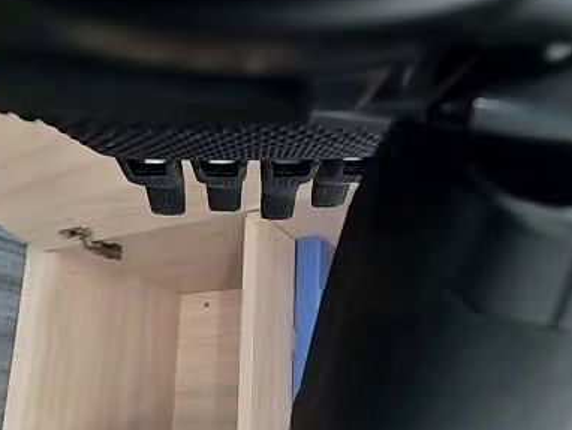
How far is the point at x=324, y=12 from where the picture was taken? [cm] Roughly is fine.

~5cm

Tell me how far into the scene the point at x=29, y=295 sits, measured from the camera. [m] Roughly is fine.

~0.72m

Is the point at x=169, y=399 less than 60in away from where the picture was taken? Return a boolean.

true

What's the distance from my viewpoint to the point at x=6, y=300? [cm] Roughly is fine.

~72cm

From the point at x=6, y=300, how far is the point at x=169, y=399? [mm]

~394mm

